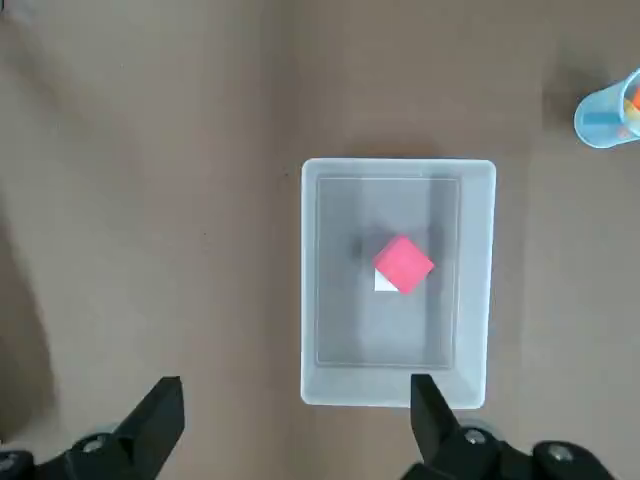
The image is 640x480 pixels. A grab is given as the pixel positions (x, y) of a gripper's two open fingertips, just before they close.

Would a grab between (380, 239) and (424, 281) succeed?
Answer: Yes

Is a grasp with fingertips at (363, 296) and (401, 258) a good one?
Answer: No

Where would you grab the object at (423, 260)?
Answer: [[386, 288], [414, 235]]

